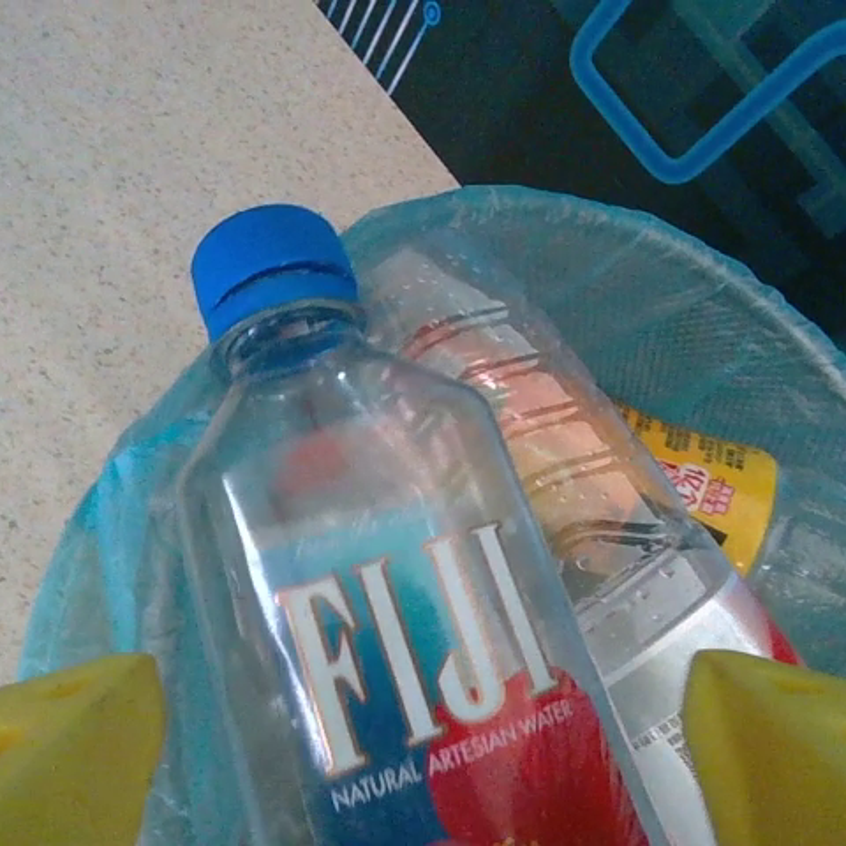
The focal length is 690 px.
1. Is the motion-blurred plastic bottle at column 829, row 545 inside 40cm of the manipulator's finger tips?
yes
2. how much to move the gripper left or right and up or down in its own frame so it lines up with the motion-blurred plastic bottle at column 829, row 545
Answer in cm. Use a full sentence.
In the gripper frame, pointing the fingers straight at the motion-blurred plastic bottle at column 829, row 545 calls for a shift of 14.9cm to the right and 7.5cm down.
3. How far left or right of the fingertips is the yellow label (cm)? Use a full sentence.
Seen from the wrist camera, the yellow label is offset from the fingertips by 9.0cm to the right.
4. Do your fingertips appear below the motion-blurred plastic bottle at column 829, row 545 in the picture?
Yes.
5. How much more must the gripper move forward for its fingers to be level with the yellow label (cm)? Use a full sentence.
The gripper's remaining advance to be level with the yellow label is 10.7cm.
